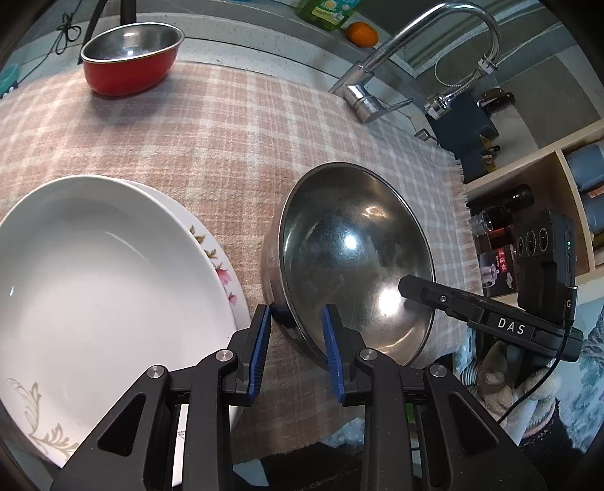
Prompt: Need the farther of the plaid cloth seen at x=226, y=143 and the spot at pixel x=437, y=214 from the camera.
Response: The spot at pixel x=437, y=214

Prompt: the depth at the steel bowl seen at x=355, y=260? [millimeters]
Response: Roughly 177 millimeters

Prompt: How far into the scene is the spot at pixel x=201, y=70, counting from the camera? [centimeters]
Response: Roughly 20.1 centimeters

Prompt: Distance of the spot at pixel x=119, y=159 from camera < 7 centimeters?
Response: No

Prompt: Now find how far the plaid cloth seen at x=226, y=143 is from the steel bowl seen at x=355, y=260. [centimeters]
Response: Roughly 15.4 centimeters

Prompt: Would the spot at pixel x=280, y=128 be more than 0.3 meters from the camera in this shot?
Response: No

